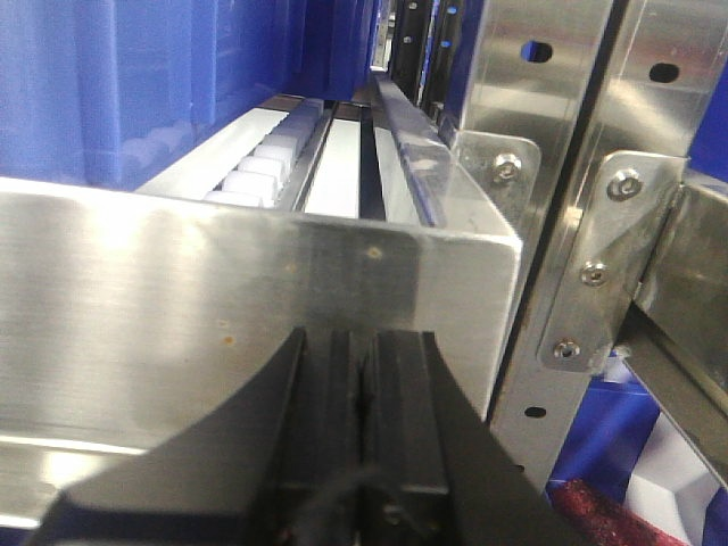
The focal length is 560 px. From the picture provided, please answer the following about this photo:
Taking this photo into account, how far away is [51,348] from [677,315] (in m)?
0.275

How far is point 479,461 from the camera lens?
7.4 cm

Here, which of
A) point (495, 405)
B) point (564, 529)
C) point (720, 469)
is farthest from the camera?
point (495, 405)

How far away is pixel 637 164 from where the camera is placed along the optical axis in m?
0.246

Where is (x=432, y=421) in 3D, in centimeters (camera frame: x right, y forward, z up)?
(1.2, 8.2, -2.5)

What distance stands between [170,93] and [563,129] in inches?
6.53

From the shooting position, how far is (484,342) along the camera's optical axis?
0.141m

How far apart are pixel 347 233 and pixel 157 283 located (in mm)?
46

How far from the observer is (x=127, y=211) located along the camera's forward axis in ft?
0.412

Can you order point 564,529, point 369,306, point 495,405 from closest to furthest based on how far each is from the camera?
point 564,529
point 369,306
point 495,405

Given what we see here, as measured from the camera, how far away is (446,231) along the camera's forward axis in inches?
5.17

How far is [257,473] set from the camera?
0.209ft

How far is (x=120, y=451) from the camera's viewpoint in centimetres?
14.4

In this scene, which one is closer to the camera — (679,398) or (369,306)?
(369,306)

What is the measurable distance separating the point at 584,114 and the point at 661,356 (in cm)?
14.2

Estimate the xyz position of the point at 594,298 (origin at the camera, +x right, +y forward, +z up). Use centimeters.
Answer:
(12.2, 28.4, -2.6)

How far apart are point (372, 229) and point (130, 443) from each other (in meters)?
0.083

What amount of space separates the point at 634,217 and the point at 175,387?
0.225 meters

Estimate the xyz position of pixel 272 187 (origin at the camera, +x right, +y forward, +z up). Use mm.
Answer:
(-43, 307, 33)

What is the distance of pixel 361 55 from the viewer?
2.008ft

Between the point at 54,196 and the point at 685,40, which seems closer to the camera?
the point at 54,196

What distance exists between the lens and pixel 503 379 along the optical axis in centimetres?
33.5

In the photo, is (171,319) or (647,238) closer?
(171,319)
